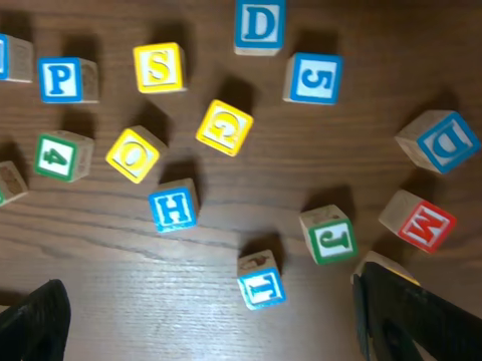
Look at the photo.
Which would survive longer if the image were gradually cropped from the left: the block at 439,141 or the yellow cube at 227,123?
the block
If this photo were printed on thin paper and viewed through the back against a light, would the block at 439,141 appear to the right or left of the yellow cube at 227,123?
left
